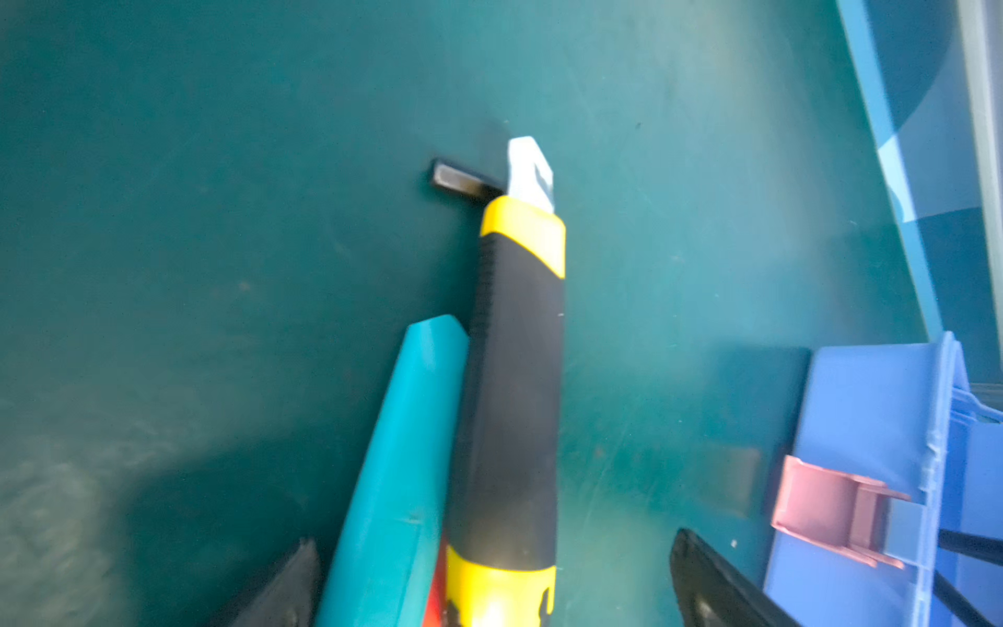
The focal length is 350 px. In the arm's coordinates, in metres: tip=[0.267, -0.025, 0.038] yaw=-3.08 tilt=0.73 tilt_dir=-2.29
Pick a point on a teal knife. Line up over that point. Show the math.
Teal knife: pixel (401, 461)
Where the gripper would land: (492, 539)
Gap right in the picture ~ -0.021 m
Gap up in the picture ~ 0.019 m
Picture right, in the arm's axes = (cos(yaw), sin(yaw)) = (cos(-3.08), sin(-3.08)) = (-0.998, -0.062)
Picture up, in the arm's axes = (-sin(yaw), cos(yaw)) = (0.062, -0.998)
Move = gap right * picture right + gap up * picture up = -0.021 * (-0.998, -0.062) + 0.019 * (0.062, -0.998) = (0.022, -0.018) m
Target = tip + move = (0.267, -0.025) + (0.022, -0.018) = (0.289, -0.043) m
Length of the move = sqrt(0.022**2 + (-0.018)**2) = 0.028 m
Already lined up (within 0.02 m)? 0.028 >= 0.02, so no
